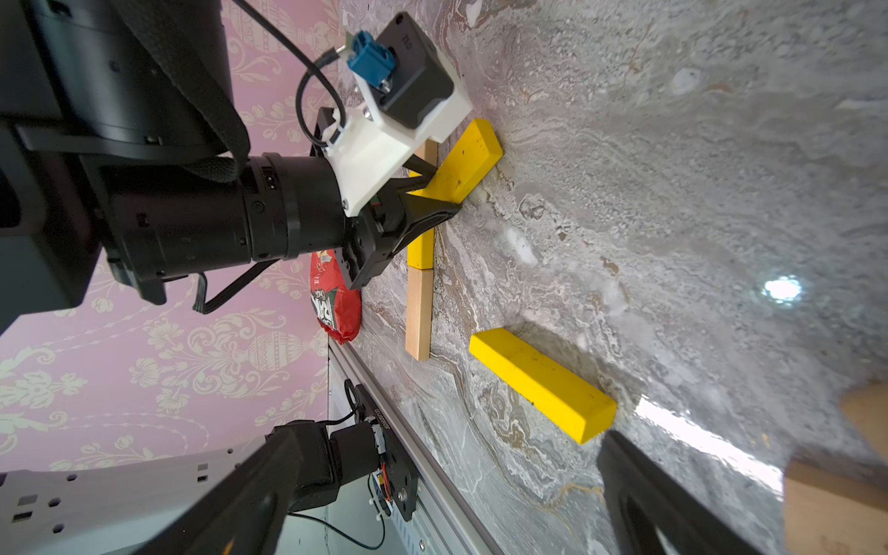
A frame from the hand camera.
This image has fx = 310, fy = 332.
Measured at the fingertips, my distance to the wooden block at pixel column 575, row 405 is 9.3 cm.
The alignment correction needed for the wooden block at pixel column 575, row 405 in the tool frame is 6.6 cm to the right and 4.0 cm down.
